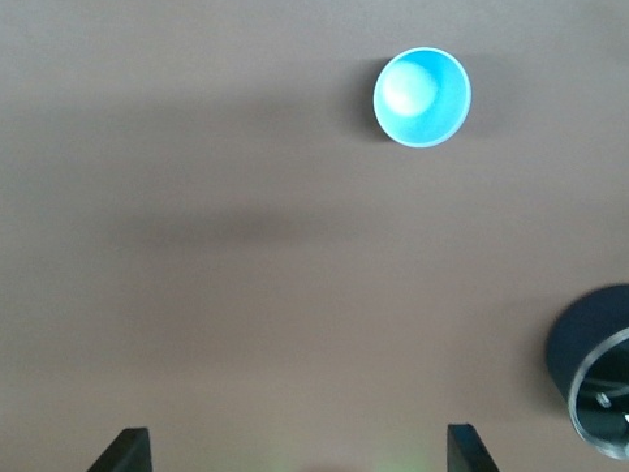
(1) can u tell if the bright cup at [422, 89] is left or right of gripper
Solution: right
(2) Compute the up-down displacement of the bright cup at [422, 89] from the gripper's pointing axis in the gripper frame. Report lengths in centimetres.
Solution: 16.9 cm up
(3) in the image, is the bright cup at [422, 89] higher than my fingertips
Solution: yes
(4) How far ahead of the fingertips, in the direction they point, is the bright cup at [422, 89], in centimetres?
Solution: 31.2 cm
